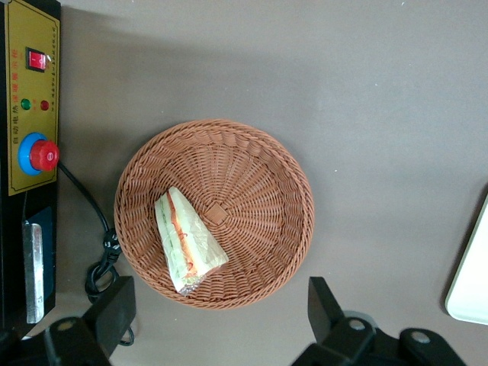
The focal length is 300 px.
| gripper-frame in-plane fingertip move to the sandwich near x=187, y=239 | 6.5 cm left, then 5.8 cm down |
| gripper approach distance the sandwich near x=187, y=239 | 23.1 cm |
